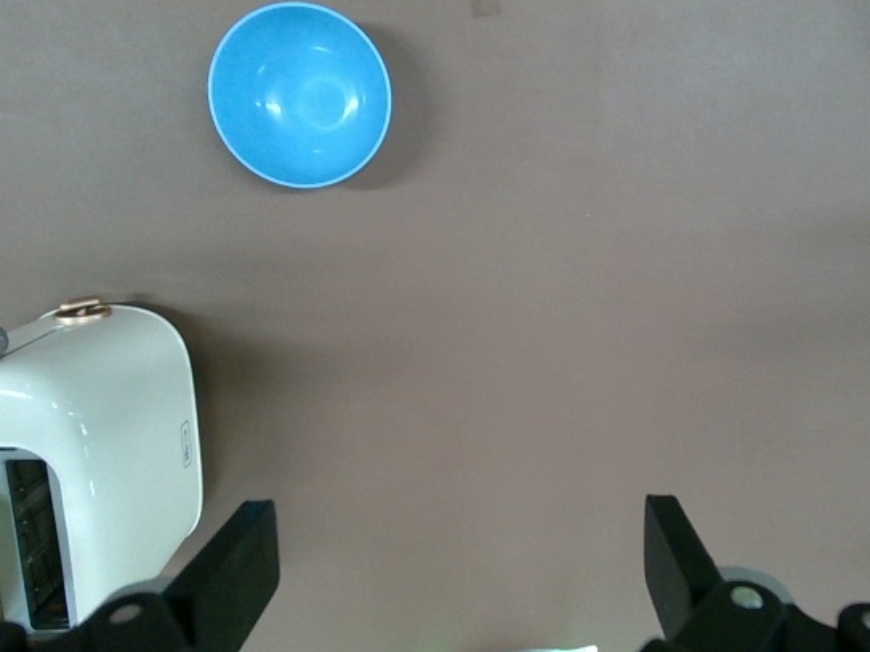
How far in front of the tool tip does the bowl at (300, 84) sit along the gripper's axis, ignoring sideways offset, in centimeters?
It's 35.1 centimeters.
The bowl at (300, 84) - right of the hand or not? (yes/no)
no
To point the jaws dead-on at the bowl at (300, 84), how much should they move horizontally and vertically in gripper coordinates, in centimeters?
The gripper should go 15.4 centimeters left and 18.5 centimeters up.
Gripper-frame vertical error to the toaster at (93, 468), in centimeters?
The gripper should go 8.9 centimeters down.
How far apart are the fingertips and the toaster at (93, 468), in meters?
Distance is 0.368 meters.
